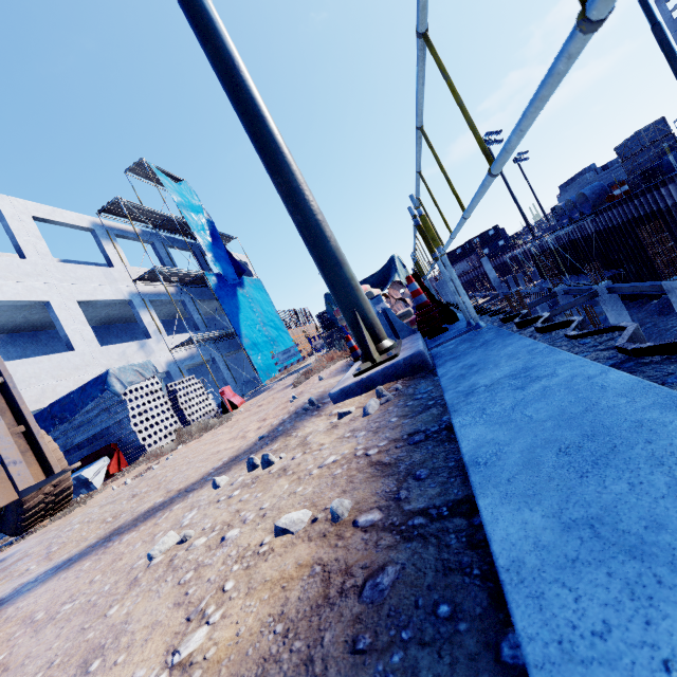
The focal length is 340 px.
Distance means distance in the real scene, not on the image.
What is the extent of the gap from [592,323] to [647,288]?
8628mm

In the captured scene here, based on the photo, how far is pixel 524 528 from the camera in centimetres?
74

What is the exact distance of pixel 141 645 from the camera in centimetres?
108

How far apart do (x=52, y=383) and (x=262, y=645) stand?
14779 mm

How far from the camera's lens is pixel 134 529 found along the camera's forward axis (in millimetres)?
2580

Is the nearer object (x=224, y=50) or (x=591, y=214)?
(x=224, y=50)

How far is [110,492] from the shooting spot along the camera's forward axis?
682 cm

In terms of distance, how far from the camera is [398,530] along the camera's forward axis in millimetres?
1000

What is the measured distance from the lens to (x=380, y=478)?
1.36 m

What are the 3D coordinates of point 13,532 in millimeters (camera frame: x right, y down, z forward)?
(-5889, 3515, 6129)

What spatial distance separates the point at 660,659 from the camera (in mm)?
438

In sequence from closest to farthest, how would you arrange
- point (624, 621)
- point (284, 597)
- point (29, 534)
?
point (624, 621)
point (284, 597)
point (29, 534)

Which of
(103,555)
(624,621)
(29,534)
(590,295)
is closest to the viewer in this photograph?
(624,621)

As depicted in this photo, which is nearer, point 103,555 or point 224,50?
point 103,555

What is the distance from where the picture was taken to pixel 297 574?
1012mm

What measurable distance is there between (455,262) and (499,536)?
66.4m

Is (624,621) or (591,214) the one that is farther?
(591,214)

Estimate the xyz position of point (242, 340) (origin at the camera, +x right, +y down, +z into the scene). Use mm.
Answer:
(-6023, 100, 21297)

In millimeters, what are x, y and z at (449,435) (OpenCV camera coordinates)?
(478, 419, 1464)

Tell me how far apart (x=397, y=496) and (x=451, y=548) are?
0.36 m

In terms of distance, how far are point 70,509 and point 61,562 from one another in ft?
15.0

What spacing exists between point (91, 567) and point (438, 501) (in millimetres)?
2433

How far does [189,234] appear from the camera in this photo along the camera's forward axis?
24250mm
